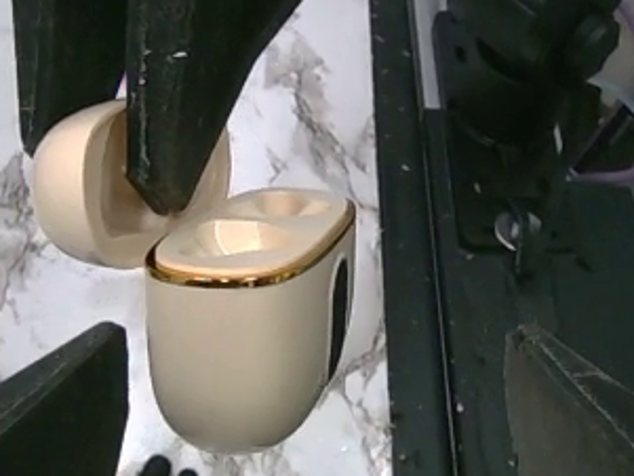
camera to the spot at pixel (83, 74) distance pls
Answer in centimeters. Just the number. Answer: 12.2
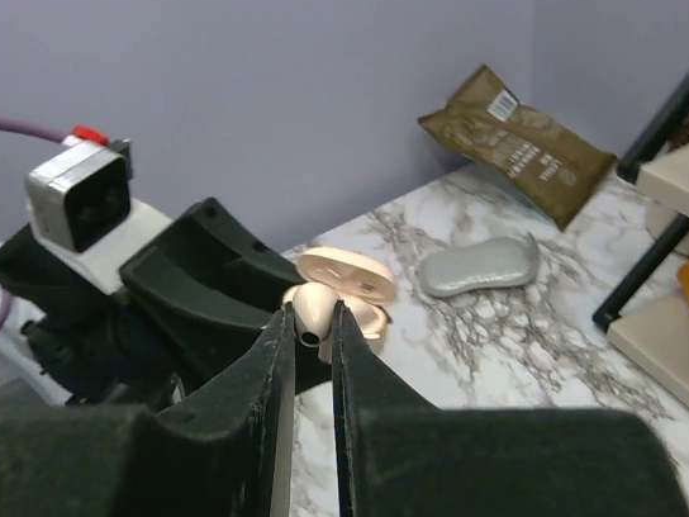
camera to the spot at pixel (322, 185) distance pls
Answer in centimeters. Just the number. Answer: 82.8
